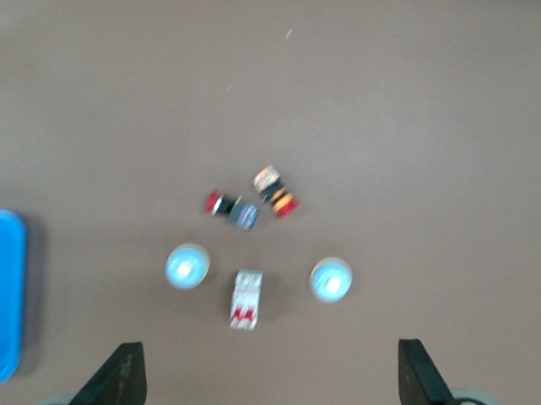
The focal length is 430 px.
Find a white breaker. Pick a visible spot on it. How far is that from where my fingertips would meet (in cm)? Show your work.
Where the fingertips would meet: pixel (271, 348), depth ~ 16.4 cm
White breaker: pixel (246, 299), depth ~ 62.8 cm
Ahead = object depth - fingertip depth = 62.8 - 16.4 = 46.4 cm
Right of the fingertips ~ -6.6 cm
Down from the fingertips ~ 9.8 cm
Straight-line distance = sqrt(ahead**2 + right**2 + down**2) = sqrt(46.4**2 + (-6.6)**2 + 9.8**2) = 47.9 cm
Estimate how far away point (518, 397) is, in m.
0.709
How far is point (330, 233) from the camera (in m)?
0.694
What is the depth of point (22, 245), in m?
0.649
